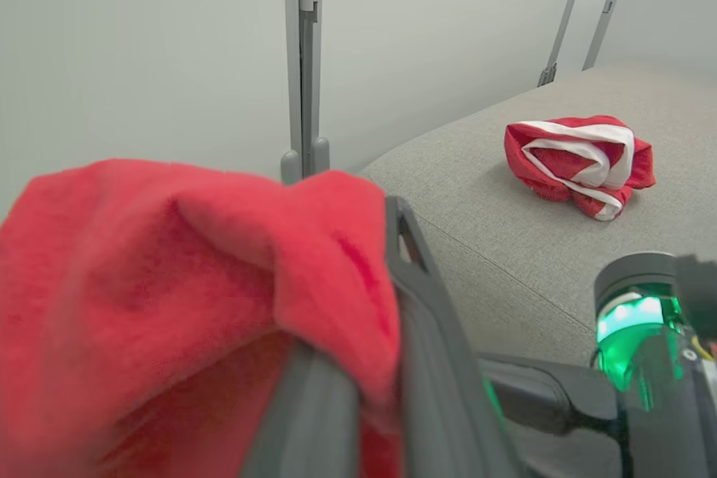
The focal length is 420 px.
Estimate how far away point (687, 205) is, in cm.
49.9
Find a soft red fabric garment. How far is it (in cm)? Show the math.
Position in the image: (577, 157)
Opposite edges: (514, 173), (652, 164)
Apparent size = √((652 − 514)² + (173 − 164)²) = 138 px
True size ≈ 15.5 cm
Distance from the camera = focal length × true size / apparent size = 420 × 15.5 / 138 = 47.2 cm
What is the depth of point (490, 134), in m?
0.638
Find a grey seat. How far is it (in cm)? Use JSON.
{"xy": [520, 248], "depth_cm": 44.4}
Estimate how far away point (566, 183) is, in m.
0.458
